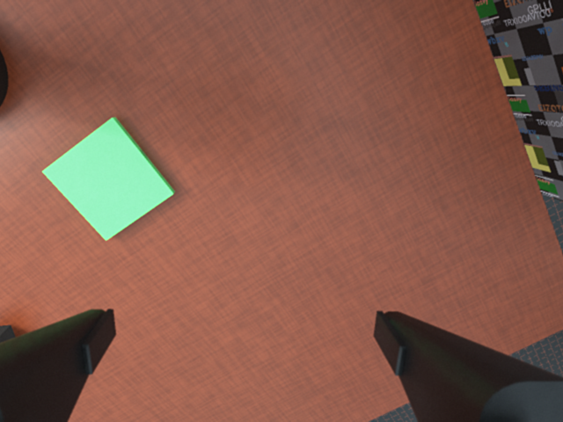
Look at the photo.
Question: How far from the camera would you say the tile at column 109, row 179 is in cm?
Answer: 30.0 cm

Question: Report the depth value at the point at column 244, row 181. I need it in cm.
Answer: 32.3 cm

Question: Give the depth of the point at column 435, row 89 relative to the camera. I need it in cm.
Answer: 31.6 cm

